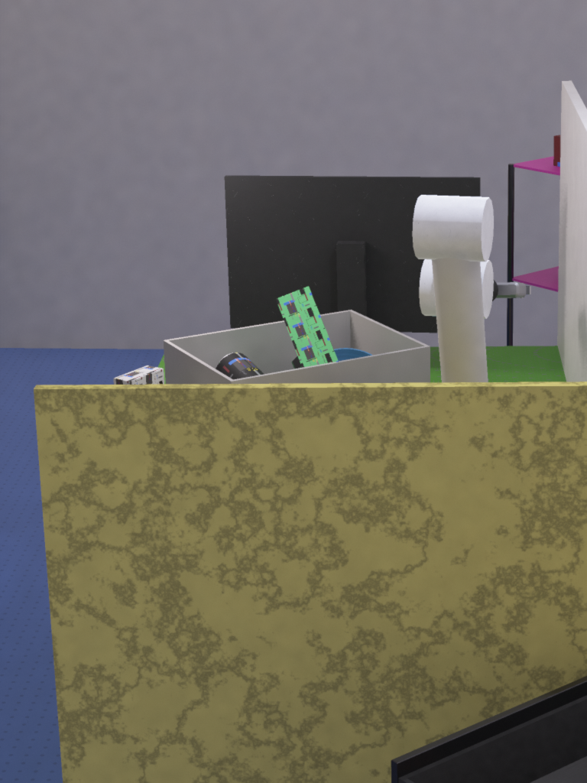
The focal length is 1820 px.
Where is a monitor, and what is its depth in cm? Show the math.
Pixel: (329, 245)
Endpoints: (351, 309), (352, 176)
Size in pixels = sqrt((352 - 351)^2 + (309 - 176)^2) = 133 px
Real size ≈ 26.7 cm
Depth = focal length * real size / size in pixels = 1820 * 26.7 / 133 = 365.4 cm
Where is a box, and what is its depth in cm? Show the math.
Pixel: (306, 328)
Endpoints: (290, 336), (322, 323)
Size in pixels = sqrt((322 - 290)^2 + (336 - 323)^2) = 35 px
Real size ≈ 6.2 cm
Depth = focal length * real size / size in pixels = 1820 * 6.2 / 35 = 322.4 cm
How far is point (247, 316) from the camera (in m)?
3.749
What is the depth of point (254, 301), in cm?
373.6
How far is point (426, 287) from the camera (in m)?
3.107
